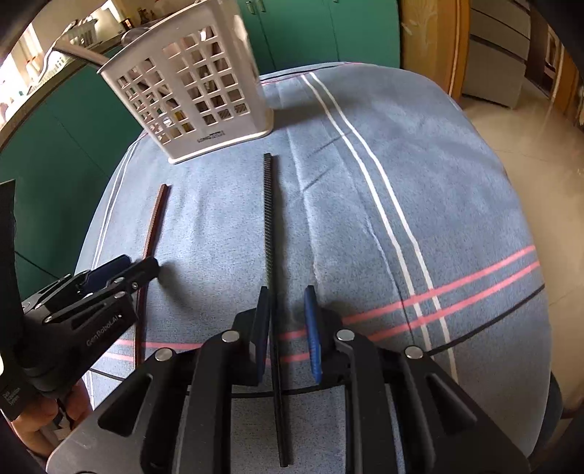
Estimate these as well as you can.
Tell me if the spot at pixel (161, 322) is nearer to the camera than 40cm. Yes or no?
Yes.
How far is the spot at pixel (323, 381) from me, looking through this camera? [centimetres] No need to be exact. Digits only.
7
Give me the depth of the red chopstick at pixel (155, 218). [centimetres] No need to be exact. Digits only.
20
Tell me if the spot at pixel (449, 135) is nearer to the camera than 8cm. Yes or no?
No.
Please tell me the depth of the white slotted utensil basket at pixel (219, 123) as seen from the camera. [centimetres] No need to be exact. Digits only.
21
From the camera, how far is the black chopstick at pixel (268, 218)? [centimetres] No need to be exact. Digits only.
17
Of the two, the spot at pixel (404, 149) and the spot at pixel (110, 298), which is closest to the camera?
spot at pixel (110, 298)
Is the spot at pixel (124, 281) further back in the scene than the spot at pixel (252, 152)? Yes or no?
No.
